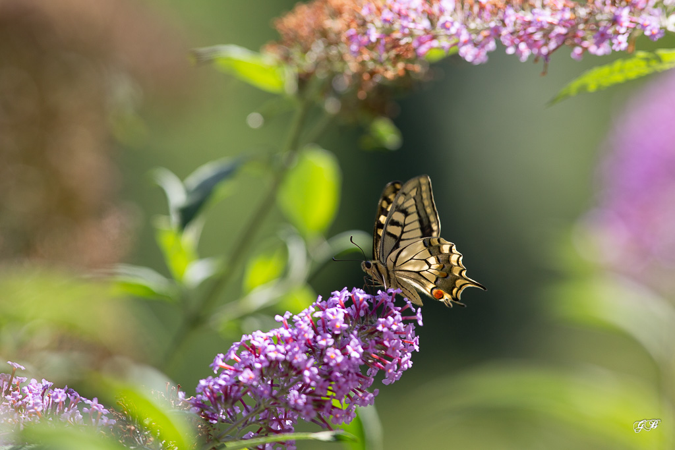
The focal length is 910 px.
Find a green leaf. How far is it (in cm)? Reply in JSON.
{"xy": [249, 67], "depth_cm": 38.8}
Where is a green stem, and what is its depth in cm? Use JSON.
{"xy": [241, 243], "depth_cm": 38.8}
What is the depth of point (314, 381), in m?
0.280
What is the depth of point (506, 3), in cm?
32.0
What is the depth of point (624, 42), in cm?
30.4
